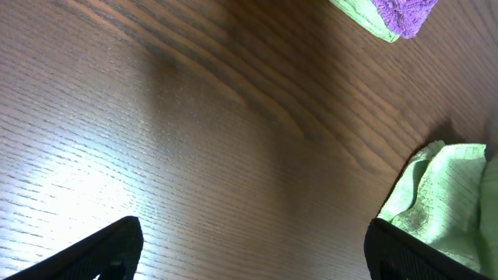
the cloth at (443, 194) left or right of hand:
right
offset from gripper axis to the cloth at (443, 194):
right by 20.9 cm; down by 9.9 cm
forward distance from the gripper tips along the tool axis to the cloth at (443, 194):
14.6 cm
